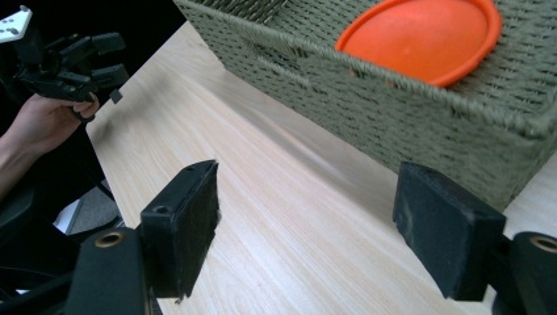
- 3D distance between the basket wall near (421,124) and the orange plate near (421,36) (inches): 7
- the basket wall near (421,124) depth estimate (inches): 6
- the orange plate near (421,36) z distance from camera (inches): 11
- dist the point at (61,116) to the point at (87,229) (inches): 53
